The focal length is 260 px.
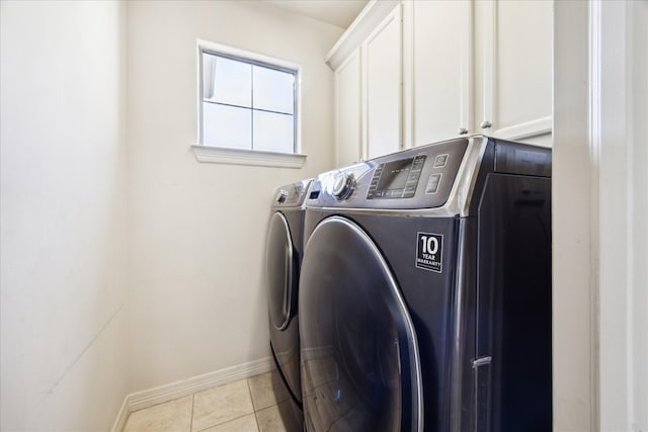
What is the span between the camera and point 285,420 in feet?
4.06

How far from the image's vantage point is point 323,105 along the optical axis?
190cm

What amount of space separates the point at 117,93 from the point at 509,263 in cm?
171

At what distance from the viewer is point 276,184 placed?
174 cm

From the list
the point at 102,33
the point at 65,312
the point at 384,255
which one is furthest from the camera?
the point at 102,33

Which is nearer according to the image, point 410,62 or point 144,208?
point 410,62

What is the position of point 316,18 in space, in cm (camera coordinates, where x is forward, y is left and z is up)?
(184, 5, 139)

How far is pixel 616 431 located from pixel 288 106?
1.98 metres

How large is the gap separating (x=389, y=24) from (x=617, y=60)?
1.35 metres

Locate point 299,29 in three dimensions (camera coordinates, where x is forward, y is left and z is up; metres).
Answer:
(1.81, 0.17, 1.29)

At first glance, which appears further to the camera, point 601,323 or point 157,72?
point 157,72

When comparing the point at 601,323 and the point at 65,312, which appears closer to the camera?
the point at 601,323

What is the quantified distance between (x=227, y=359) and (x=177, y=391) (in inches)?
11.4

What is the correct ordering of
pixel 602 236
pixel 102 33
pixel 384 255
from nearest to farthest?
1. pixel 602 236
2. pixel 384 255
3. pixel 102 33

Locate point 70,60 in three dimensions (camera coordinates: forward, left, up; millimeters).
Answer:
(863, 840, 517)

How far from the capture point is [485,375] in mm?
411

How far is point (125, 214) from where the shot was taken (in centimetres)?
138

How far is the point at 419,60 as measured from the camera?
117 cm

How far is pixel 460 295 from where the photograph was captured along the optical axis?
1.28 feet

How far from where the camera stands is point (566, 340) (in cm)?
32

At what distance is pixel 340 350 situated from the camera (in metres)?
0.61

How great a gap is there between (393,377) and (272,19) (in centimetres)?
209

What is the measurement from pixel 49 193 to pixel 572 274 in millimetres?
1178
